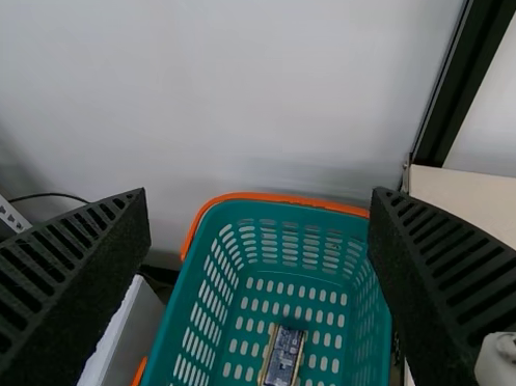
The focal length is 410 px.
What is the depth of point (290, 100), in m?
0.592
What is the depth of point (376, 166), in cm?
67.4
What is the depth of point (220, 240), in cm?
62.4
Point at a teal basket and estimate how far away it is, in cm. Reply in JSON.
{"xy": [267, 264], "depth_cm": 71.5}
